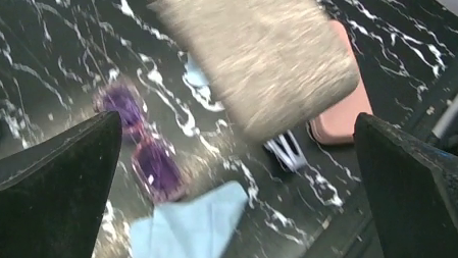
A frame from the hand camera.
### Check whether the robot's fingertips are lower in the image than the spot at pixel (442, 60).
yes

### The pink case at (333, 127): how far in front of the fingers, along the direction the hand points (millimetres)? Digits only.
163

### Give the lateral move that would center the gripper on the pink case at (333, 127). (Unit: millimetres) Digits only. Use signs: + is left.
-104

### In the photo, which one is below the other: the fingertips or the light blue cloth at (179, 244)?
the light blue cloth at (179, 244)

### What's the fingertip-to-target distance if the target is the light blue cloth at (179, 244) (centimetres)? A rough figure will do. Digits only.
29

